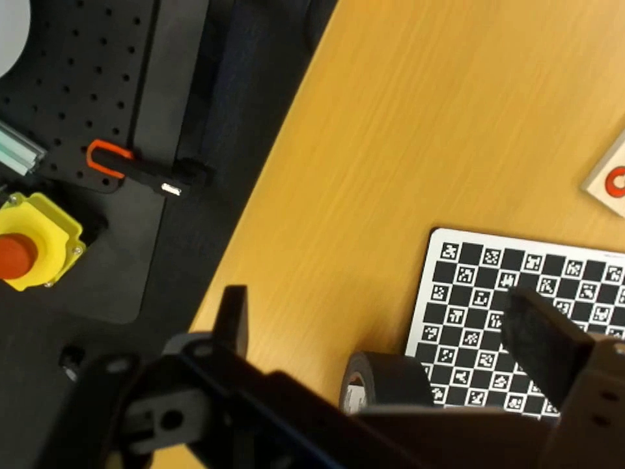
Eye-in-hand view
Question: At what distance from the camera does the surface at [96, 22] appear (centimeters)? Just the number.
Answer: 41

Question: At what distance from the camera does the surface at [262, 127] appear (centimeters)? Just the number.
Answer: 117

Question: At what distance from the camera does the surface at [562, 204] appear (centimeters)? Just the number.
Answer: 44

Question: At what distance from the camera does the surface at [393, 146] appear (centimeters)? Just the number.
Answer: 41

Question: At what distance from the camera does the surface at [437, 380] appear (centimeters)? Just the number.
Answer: 46

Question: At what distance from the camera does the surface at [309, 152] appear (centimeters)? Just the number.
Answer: 40

